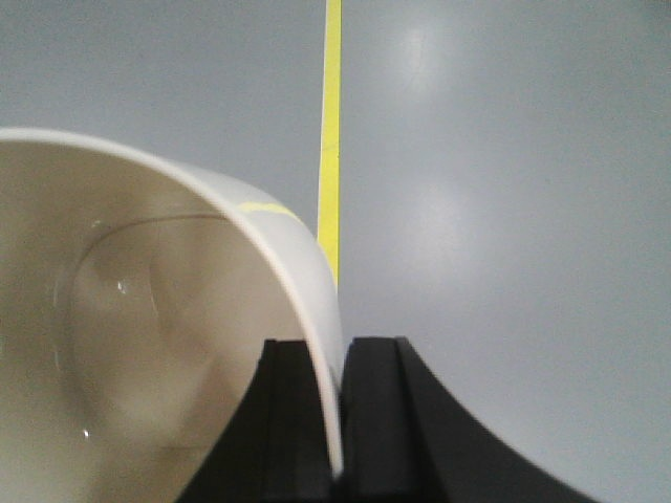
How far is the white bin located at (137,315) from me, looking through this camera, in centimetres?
around 19.5 cm

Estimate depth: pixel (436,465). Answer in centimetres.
around 7.1 cm

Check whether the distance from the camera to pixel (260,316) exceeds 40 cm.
no

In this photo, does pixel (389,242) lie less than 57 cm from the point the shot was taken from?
no

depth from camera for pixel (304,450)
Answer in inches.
around 3.3 in

